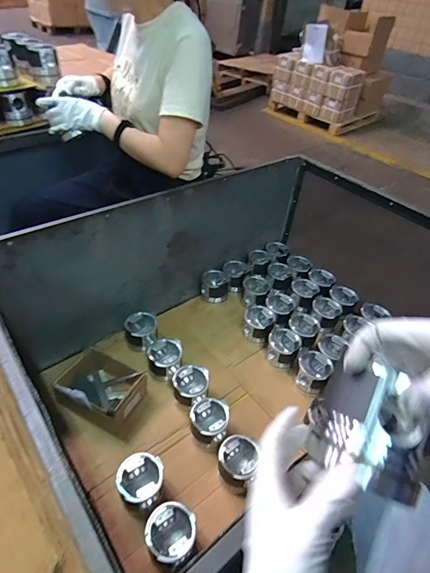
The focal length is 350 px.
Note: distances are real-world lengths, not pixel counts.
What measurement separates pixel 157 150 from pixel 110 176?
316mm

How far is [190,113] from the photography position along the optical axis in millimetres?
828

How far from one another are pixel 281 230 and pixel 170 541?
108.8 centimetres

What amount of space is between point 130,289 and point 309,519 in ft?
2.99

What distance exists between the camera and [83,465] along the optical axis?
0.84 metres

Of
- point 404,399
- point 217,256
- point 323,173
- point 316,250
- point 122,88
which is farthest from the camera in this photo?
point 316,250

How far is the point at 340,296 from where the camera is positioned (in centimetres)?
125.5

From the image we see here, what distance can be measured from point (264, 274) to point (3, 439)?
919 mm

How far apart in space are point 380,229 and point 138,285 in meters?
1.61

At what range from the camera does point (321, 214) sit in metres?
2.12

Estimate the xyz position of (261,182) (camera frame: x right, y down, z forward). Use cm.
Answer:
(16.2, -36.1, 119.7)

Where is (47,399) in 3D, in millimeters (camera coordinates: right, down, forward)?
(-456, 307, 942)

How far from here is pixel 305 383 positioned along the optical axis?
101.3 centimetres

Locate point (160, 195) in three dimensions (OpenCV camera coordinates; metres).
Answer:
(-0.148, -0.246, 0.935)

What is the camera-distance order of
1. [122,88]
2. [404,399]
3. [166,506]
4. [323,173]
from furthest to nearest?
[323,173] > [122,88] > [166,506] > [404,399]

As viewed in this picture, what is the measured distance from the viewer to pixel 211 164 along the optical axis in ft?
3.87

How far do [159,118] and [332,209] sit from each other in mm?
1470

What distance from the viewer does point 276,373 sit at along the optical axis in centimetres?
107.8

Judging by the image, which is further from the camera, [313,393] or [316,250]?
[316,250]

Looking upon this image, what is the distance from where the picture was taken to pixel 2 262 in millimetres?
768

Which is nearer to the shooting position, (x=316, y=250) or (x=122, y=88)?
(x=122, y=88)

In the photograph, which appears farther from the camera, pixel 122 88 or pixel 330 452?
pixel 122 88

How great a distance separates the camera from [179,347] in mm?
1014
